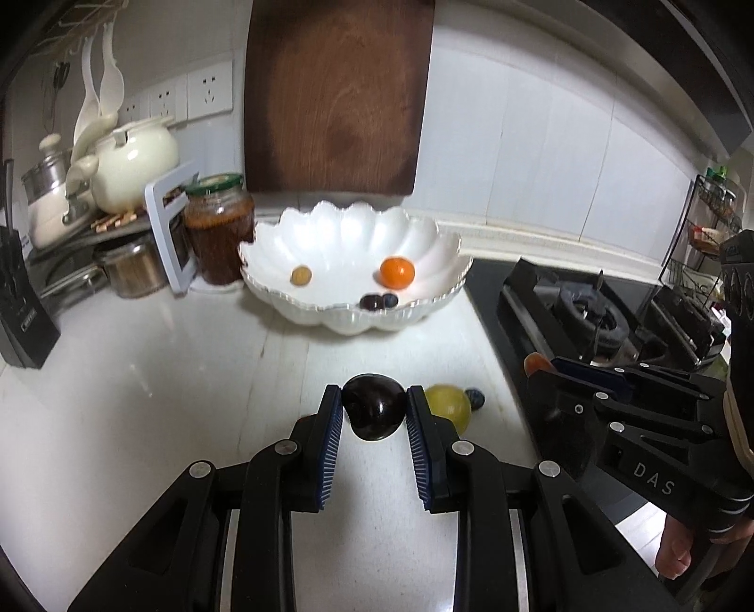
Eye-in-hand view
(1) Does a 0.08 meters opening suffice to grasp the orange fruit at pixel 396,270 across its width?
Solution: yes
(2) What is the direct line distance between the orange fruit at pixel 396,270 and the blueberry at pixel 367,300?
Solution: Best guess: 0.063 meters.
